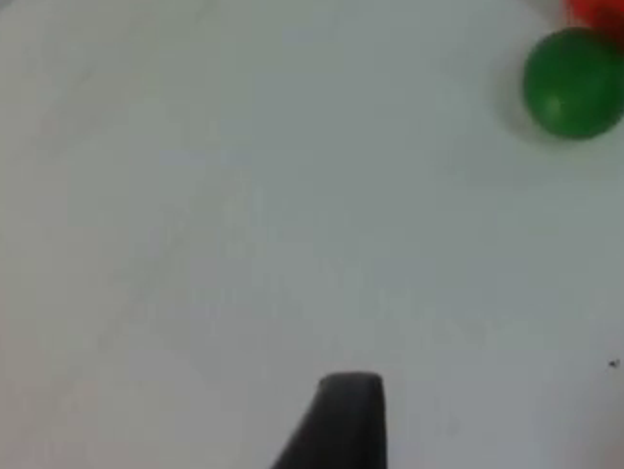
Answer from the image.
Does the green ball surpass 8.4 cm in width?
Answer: No.
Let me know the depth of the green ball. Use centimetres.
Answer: 44.7 cm.
